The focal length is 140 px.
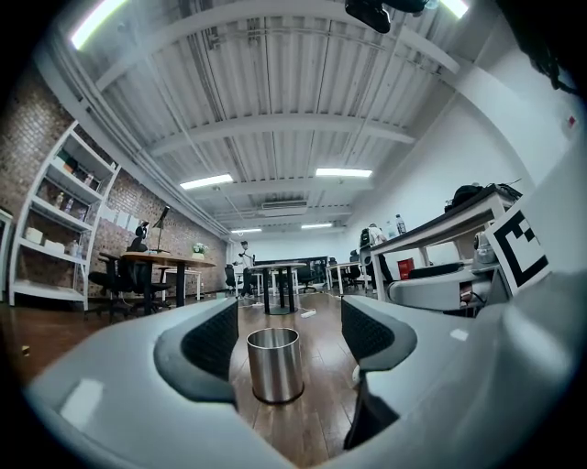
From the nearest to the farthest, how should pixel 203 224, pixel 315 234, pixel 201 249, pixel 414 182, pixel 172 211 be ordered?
1. pixel 201 249
2. pixel 414 182
3. pixel 172 211
4. pixel 203 224
5. pixel 315 234

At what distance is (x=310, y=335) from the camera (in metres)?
1.07

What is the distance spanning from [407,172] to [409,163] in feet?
0.67

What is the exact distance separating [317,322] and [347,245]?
15.361ft

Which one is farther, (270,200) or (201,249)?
(270,200)

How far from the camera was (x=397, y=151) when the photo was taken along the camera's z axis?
2455mm

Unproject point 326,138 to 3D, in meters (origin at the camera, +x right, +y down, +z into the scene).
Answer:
(0.669, -1.841, 2.411)

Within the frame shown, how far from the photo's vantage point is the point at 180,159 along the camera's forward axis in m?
2.29

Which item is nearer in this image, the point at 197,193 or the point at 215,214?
the point at 197,193

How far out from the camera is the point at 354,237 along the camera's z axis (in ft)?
16.98

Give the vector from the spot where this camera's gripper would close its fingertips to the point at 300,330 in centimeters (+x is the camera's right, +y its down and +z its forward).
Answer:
(7.2, 95.9, 111.2)

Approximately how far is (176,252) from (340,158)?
4771mm

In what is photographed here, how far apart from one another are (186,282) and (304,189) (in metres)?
4.17

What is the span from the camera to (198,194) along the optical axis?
10.740 feet

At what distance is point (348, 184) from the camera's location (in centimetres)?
347.7

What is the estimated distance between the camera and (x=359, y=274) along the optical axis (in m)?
3.83

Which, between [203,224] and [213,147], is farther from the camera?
[203,224]

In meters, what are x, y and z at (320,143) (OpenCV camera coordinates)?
(0.575, -1.797, 2.520)

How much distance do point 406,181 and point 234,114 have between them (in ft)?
11.93

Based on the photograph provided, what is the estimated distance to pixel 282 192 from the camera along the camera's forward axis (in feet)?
13.52

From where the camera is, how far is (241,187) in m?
3.37

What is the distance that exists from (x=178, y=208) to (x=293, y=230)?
4139 mm

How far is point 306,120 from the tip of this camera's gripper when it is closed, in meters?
2.46

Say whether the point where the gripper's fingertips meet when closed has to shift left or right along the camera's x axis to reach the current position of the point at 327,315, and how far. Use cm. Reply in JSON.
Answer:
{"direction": "right", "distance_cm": 45.5}

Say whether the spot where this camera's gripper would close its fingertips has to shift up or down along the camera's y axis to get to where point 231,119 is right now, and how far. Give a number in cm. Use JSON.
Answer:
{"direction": "up", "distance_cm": 186.7}

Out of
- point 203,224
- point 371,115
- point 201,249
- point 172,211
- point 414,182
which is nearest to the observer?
point 201,249

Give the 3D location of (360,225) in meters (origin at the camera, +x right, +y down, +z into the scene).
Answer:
(2.456, -0.182, 4.651)
